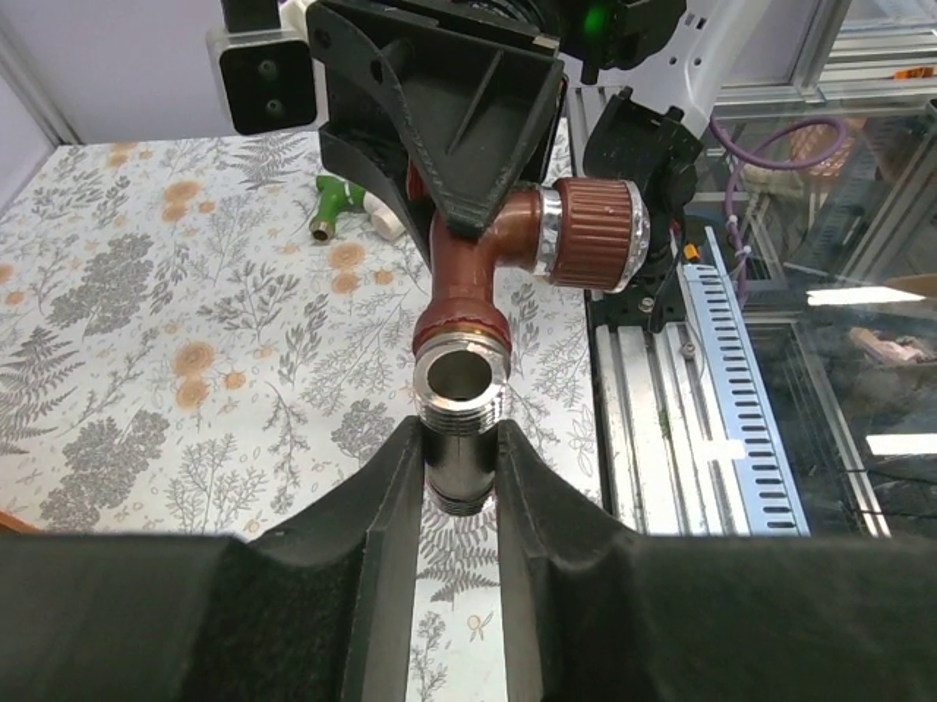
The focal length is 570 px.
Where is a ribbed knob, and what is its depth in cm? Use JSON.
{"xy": [600, 212], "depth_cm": 17.9}
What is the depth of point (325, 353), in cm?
52.1
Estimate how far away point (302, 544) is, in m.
0.071
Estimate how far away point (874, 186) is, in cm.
59.6
